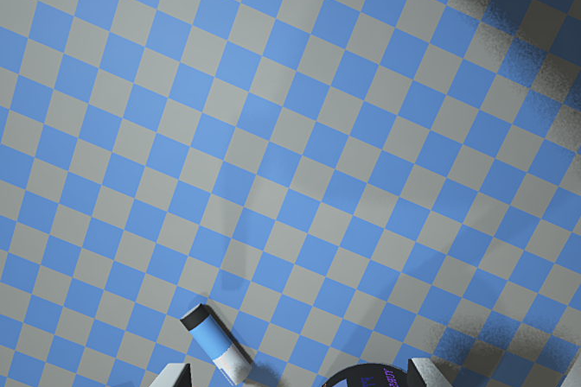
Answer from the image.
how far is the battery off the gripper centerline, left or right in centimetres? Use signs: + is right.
-4.8
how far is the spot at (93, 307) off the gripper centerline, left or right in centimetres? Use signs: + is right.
-12.6
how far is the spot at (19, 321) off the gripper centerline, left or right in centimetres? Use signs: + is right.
-17.3
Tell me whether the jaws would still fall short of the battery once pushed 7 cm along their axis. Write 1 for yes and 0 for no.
0
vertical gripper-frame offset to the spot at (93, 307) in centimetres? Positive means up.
+0.7
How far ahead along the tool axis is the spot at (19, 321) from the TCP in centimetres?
5.6
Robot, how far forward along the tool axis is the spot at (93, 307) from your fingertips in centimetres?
5.4
